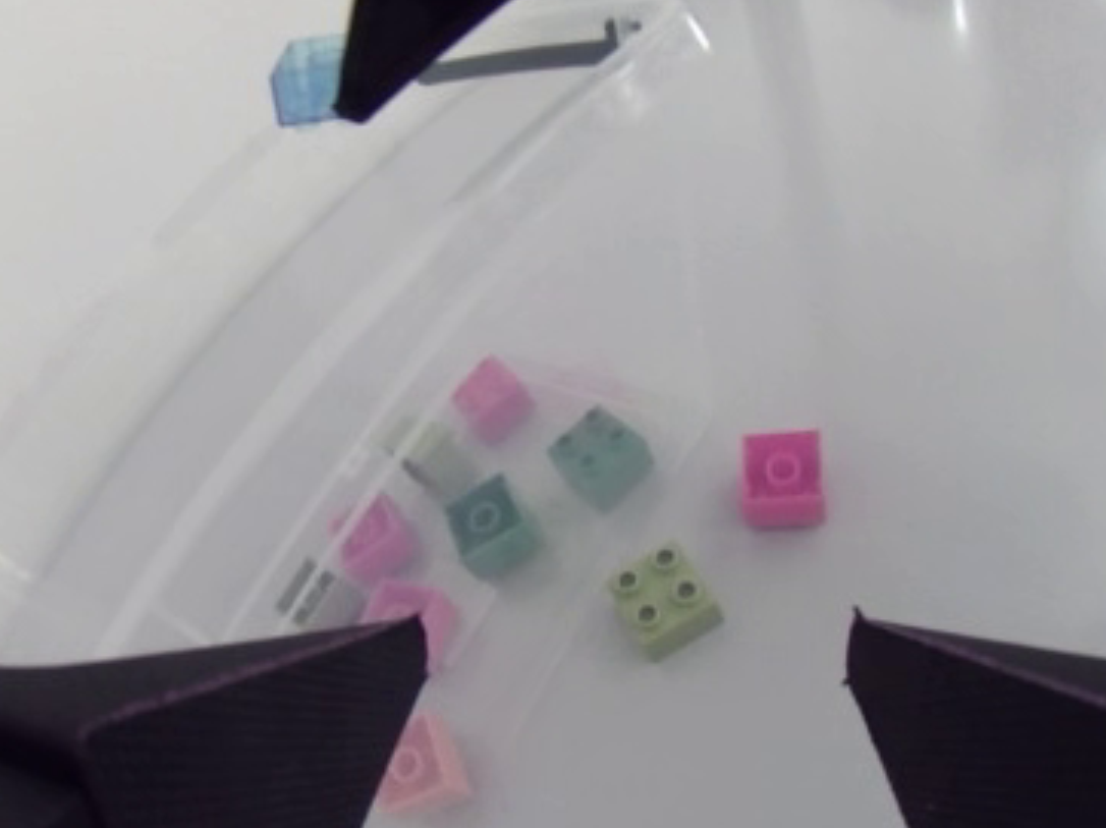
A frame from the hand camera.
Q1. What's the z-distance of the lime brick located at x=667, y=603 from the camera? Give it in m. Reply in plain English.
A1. The lime brick located at x=667, y=603 appears at a camera distance of 0.242 m.

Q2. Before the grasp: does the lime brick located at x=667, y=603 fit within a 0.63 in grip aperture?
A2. No

